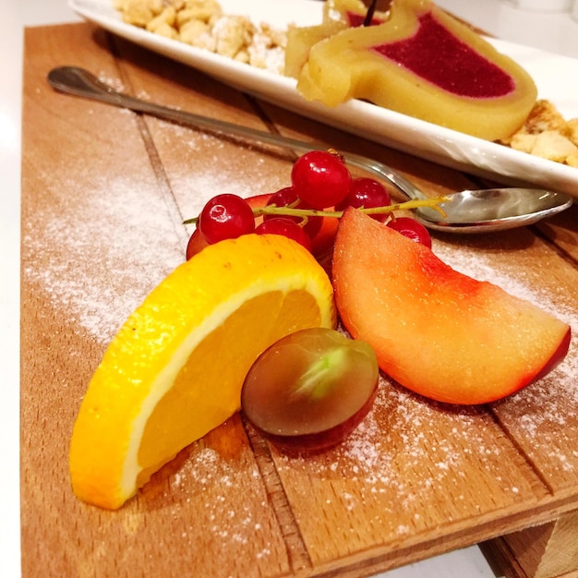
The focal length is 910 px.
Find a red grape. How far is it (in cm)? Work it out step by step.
Position in the image: (310, 390)
Edge pixels: (249, 421), (375, 355)
Span in the image = sqrt((375 - 249)**2 + (421 - 355)**2) = 142 px
Physical span ~ 2.7 cm
Depth = focal length * physical span / span in the image = 910 * 2.7 / 142 = 17.3 cm
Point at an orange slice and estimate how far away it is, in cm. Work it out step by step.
Position in the image: (189, 358)
Edge pixels: (73, 489), (296, 244)
Span in the image = sqrt((296 - 73)**2 + (489 - 244)**2) = 331 px
Physical span ~ 6.2 cm
Depth = focal length * physical span / span in the image = 910 * 6.2 / 331 = 17.0 cm
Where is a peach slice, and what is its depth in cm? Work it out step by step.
Position in the image: (438, 319)
Edge pixels: (334, 258), (539, 378)
Span in the image = sqrt((539 - 334)**2 + (378 - 258)**2) = 238 px
Physical span ~ 4.9 cm
Depth = focal length * physical span / span in the image = 910 * 4.9 / 238 = 18.7 cm
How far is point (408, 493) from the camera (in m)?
0.17
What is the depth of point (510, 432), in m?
0.18
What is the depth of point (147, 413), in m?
0.17
